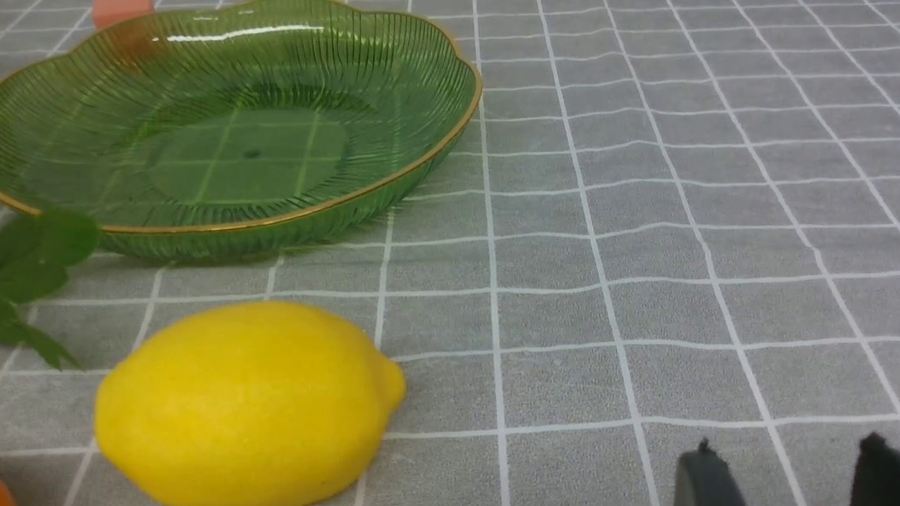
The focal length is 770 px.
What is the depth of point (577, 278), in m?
0.332
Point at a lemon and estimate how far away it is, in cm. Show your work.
Pixel: (248, 403)
Opposite edges: (95, 409), (394, 409)
Span in pixels = 394 - 95 = 299 px
True span ≈ 8.6 cm
Depth = focal length · true span / span in pixels = 770 · 8.6 / 299 = 22.1 cm
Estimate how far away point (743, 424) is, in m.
0.272
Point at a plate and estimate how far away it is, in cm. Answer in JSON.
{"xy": [233, 126], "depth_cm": 43.9}
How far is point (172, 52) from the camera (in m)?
0.461
